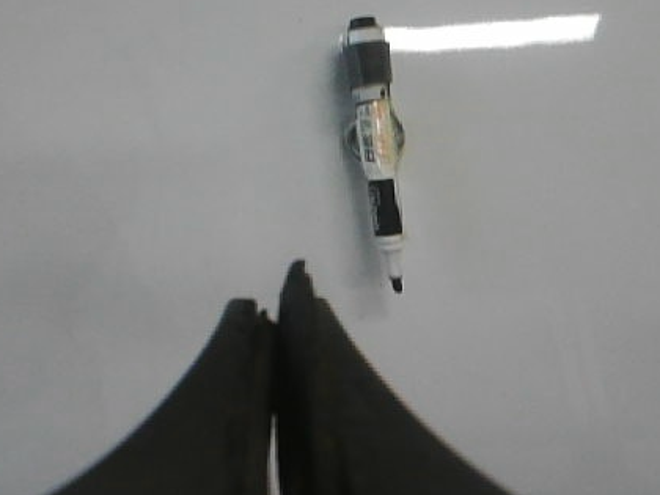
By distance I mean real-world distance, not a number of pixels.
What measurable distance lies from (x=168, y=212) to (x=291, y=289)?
11.19 inches

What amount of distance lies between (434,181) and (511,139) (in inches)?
1.70

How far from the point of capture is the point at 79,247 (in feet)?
1.29

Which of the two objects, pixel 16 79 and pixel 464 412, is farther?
pixel 464 412

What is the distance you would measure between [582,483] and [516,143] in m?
0.19

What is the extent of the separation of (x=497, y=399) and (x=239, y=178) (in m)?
0.18

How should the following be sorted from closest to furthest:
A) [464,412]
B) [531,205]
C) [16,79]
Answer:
1. [16,79]
2. [531,205]
3. [464,412]

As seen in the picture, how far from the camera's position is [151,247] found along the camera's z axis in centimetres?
39.6

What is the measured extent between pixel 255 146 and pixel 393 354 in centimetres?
13.2

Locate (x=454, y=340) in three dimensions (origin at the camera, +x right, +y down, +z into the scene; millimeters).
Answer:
(65, 48, 415)

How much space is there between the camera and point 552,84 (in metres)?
0.38

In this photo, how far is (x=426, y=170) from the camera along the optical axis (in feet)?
1.28

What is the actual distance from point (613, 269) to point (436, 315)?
9.2 cm

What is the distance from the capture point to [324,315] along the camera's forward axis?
111 mm

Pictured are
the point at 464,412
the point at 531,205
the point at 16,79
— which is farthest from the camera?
the point at 464,412

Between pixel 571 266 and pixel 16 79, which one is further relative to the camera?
pixel 571 266

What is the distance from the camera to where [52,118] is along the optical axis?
37.6 centimetres

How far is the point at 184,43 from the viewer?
371mm

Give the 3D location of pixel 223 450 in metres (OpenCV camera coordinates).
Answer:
(-0.010, 0.020, 0.077)

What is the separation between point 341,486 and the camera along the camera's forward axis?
0.07 m

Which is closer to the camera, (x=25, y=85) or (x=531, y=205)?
(x=25, y=85)

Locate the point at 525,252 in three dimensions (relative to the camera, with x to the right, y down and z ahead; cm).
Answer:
(10.0, 0.2, 40.4)

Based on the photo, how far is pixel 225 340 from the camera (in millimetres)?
108
